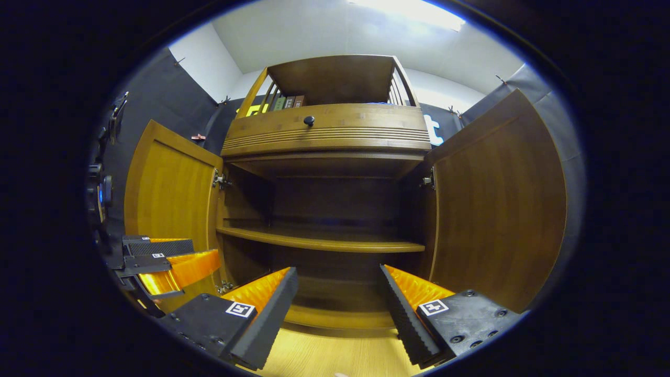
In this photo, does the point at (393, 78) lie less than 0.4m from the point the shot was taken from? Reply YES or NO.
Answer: NO
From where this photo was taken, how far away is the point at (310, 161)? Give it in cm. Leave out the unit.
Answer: 41.2
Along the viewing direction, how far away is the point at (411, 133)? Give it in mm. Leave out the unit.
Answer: 336
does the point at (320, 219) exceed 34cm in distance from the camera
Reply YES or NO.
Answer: YES
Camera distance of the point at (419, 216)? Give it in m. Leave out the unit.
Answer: 0.365
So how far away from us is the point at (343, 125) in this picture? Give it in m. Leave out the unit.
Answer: 0.364
